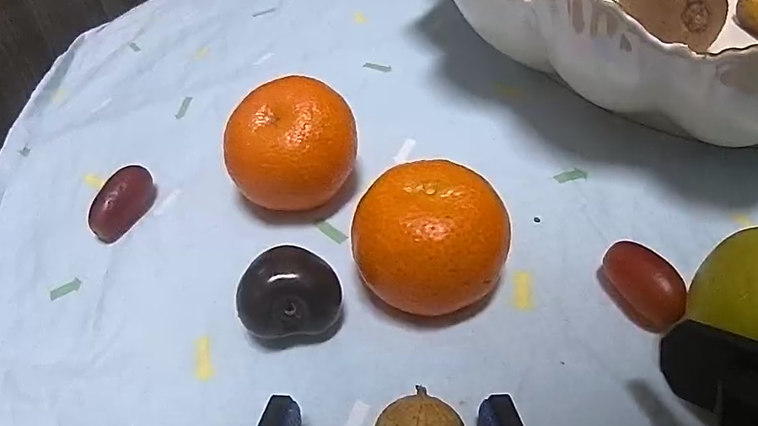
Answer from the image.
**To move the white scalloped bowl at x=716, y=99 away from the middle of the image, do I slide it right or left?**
right

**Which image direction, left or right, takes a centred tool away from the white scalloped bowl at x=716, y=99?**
left

